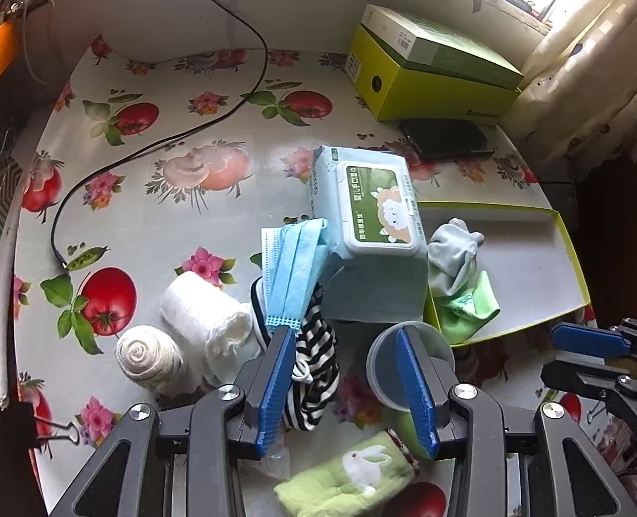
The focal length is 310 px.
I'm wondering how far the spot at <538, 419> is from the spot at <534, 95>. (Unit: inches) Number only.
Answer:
23.6
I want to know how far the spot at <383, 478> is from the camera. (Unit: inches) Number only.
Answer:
7.4
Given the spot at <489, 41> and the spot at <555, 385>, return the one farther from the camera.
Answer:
spot at <489, 41>
